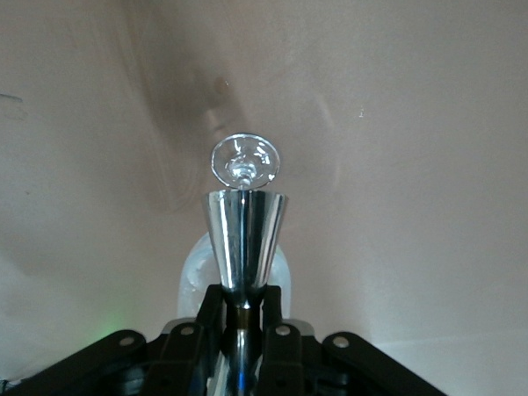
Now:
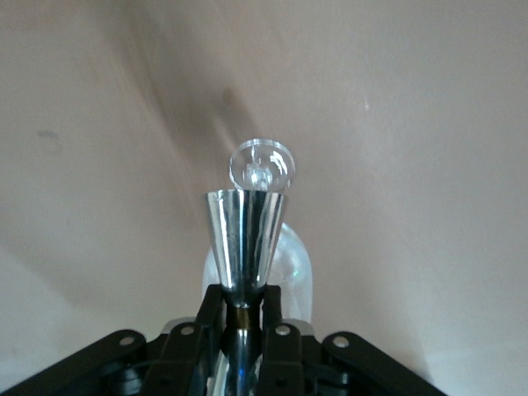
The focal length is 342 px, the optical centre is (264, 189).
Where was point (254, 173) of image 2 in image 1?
[238, 168]
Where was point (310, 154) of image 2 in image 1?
[297, 154]
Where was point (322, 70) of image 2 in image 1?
[323, 73]
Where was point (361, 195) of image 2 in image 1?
[340, 198]
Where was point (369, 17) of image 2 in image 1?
[381, 25]
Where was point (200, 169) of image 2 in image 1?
[180, 155]
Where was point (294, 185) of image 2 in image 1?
[276, 182]
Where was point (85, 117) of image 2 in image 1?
[56, 85]
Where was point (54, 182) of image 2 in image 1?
[15, 149]
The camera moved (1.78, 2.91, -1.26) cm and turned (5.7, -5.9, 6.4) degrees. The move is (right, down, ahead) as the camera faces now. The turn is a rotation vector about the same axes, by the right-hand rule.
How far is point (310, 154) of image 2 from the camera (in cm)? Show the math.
In image 1: (297, 154)
Lens distortion: small
With the camera's turn undone = (297, 154) rotated by (-5.7, 5.9, -6.4) degrees = (330, 182)
Disparity in y = 182 - 154 = 28 px
Pixels from centre = 182 - 189 = -7 px
Depth = (focal length * move down - pixels from centre * move ahead) / disparity = (342 * 2.91 - (-7) * (-1.26)) / 28 = (995.22 - 8.82) / 28 = 986.4 / 28 = 35.2 cm
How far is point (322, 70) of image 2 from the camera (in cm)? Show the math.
In image 1: (323, 73)
Lens distortion: small
With the camera's turn undone = (323, 73) rotated by (-5.7, 5.9, -6.4) degrees = (346, 100)
Disparity in y = 100 - 70 = 30 px
Pixels from centre = 100 - 189 = -89 px
Depth = (focal length * move down - pixels from centre * move ahead) / disparity = (342 * 2.91 - (-89) * (-1.26)) / 30 = (995.22 - 112.14) / 30 = 883.08 / 30 = 29.4 cm
